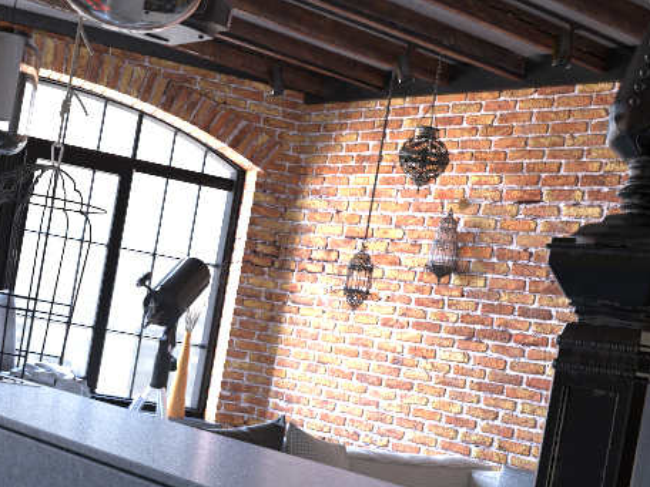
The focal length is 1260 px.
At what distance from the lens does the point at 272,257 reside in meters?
7.92

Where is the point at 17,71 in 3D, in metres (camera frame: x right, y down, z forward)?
(-0.83, -0.47, 3.41)

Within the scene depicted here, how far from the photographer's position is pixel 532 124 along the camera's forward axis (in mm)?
6599

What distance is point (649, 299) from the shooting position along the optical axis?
1.65 metres

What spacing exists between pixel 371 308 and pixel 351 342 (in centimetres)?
24

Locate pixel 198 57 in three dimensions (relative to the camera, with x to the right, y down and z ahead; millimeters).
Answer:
(-766, -1122, 7705)

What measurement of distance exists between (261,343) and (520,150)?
2.17 metres

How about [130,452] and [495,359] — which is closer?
[130,452]

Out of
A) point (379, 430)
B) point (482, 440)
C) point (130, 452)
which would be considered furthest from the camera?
point (379, 430)

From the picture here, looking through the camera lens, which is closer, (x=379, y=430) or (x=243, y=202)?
(x=379, y=430)

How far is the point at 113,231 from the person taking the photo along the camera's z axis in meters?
7.78

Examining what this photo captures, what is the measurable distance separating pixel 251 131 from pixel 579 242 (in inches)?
244

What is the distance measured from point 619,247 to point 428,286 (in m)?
5.25

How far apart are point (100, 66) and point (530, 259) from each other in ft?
9.22

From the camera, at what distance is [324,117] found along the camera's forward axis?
7.85 metres

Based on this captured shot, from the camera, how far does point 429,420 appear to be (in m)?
6.73

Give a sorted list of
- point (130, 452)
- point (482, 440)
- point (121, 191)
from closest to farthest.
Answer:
point (130, 452) < point (482, 440) < point (121, 191)

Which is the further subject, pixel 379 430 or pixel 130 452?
pixel 379 430

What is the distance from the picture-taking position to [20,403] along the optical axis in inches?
105

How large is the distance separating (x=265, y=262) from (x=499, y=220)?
5.89 ft

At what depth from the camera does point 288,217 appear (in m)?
7.93

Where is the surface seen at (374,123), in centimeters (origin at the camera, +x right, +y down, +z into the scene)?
(28, -70, 750)

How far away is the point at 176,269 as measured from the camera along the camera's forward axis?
6899mm
